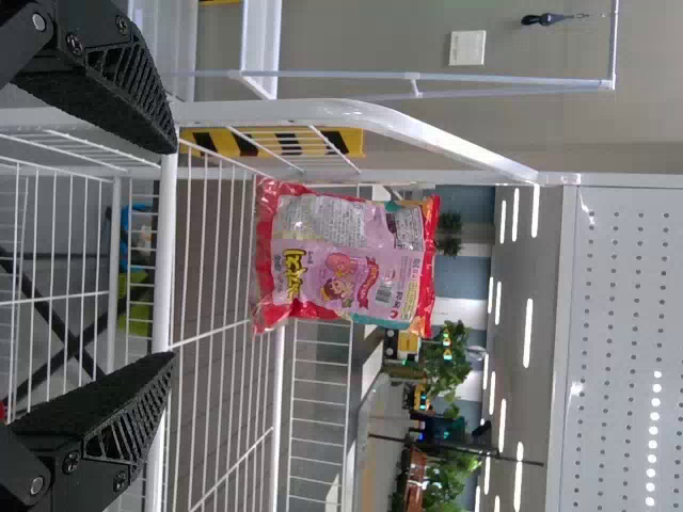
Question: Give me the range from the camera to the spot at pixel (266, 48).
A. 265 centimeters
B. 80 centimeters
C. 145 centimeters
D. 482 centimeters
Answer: C

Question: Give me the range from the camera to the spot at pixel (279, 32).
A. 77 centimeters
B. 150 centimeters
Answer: B

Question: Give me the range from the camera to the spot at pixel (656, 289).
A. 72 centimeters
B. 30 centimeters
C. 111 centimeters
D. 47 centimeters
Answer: D

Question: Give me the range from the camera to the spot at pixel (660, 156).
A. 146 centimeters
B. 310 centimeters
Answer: A

